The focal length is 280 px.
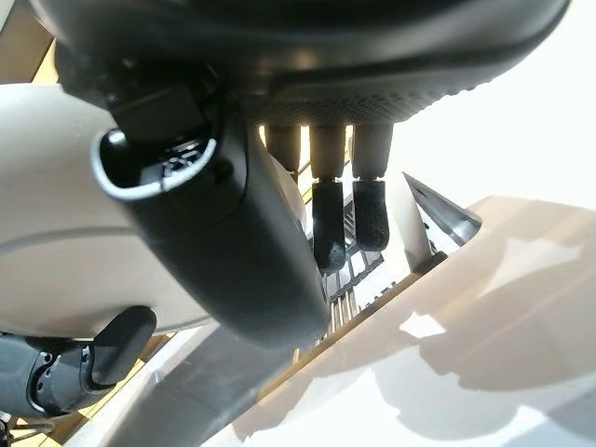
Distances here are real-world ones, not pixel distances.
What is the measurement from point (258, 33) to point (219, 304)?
54 millimetres

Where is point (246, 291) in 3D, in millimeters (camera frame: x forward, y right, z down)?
(65, -12, 14)

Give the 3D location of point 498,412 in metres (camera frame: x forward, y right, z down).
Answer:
(0.104, 0.075, 0.067)

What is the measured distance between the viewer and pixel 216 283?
0.06 m

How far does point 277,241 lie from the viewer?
0.205 feet

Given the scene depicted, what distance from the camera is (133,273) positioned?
0.15 metres

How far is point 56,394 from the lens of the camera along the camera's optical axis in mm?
152

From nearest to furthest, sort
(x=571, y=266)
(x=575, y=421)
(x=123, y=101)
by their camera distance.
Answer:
1. (x=123, y=101)
2. (x=575, y=421)
3. (x=571, y=266)

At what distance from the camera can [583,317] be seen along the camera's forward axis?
10.6cm

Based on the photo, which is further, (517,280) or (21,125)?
(517,280)

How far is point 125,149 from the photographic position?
0.05 m

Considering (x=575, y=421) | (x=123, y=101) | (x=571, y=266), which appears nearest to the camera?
(x=123, y=101)

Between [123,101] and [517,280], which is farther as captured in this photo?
[517,280]

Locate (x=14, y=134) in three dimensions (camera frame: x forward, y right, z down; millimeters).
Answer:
(93, -95, -33)

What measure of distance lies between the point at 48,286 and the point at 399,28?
17.5cm

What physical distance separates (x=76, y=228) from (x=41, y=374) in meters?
0.11

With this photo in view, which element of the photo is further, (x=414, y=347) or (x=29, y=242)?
(x=414, y=347)

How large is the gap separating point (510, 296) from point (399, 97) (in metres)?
0.13

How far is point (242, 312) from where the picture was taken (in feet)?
0.23

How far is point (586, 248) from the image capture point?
0.12 m

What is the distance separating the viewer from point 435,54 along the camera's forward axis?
0.05m

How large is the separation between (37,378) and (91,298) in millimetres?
59

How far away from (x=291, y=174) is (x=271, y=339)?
9.2 centimetres
